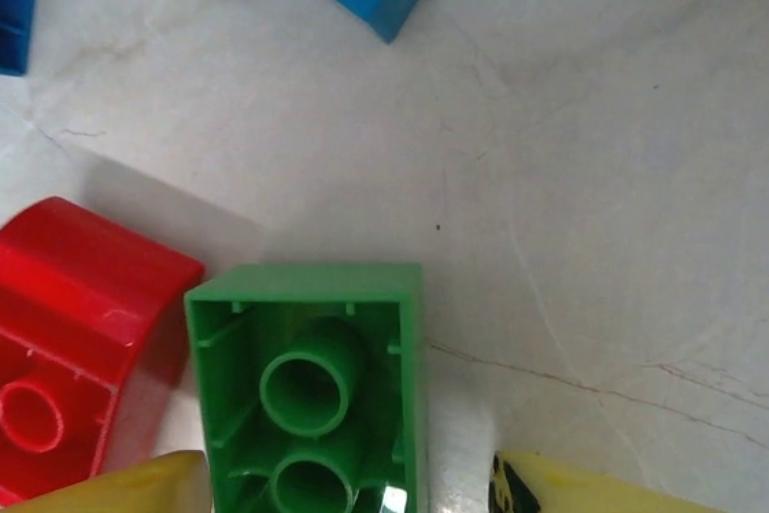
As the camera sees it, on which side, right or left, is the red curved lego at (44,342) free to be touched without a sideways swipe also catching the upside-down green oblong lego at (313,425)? left
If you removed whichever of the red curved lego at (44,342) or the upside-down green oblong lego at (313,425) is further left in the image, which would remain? the upside-down green oblong lego
